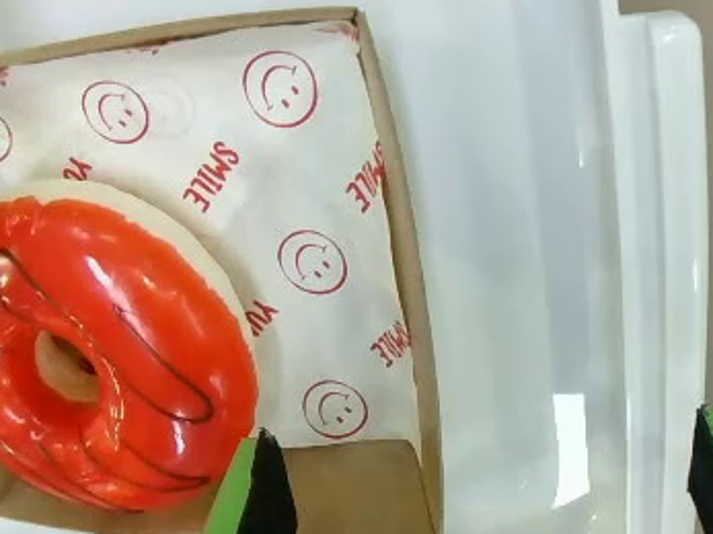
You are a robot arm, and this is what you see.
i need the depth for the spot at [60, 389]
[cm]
It's about 18.2 cm away.

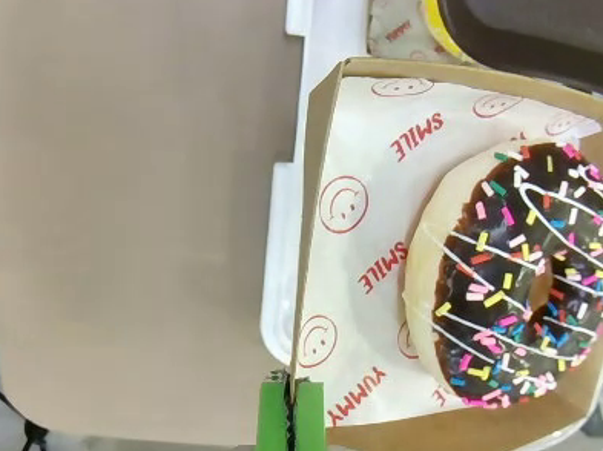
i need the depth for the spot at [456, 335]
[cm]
It's about 17.0 cm away.

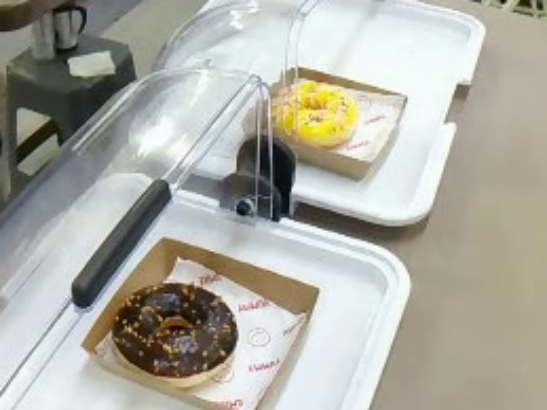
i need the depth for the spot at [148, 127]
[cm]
It's about 48.5 cm away.

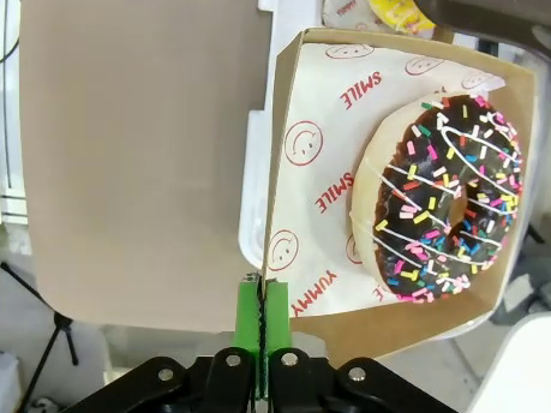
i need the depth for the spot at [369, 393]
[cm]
It's about 10.1 cm away.

